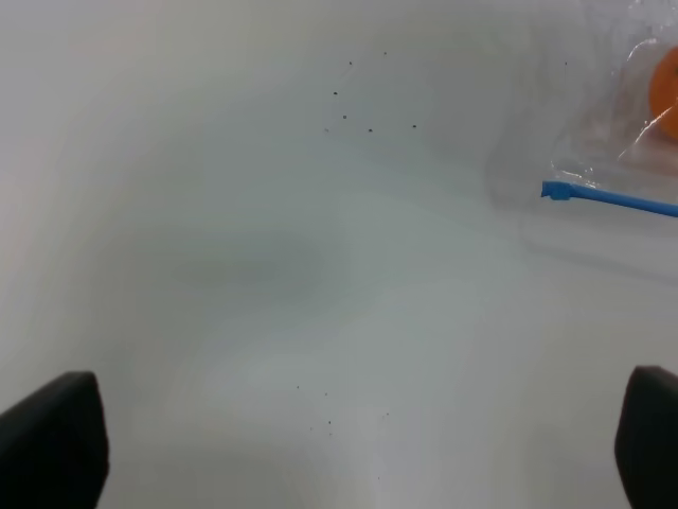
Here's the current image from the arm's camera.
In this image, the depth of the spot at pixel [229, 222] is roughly 389 millimeters.
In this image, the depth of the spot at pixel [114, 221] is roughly 391 millimeters.
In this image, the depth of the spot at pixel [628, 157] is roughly 410 millimeters.
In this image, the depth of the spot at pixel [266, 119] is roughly 431 millimeters.
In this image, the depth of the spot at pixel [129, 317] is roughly 358 millimeters.
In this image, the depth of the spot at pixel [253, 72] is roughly 453 millimeters.
